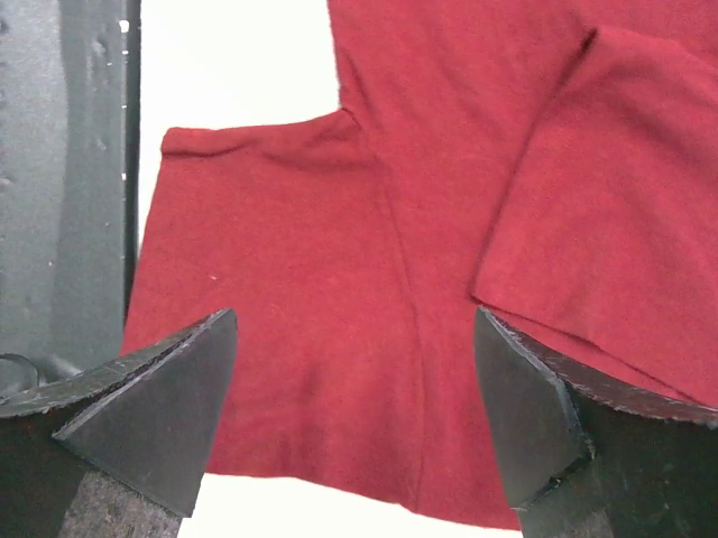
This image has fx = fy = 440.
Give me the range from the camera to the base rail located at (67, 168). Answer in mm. 230 mm, roughly.
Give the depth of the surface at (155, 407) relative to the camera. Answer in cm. Somewhere near 9.5 cm.
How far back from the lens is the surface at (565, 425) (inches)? Depth: 3.1 in.
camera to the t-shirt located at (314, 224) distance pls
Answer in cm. I'd estimate 24.1 cm.
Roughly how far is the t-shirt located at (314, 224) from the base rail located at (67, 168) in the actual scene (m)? Close to 0.133 m.
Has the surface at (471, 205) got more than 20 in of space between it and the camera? no
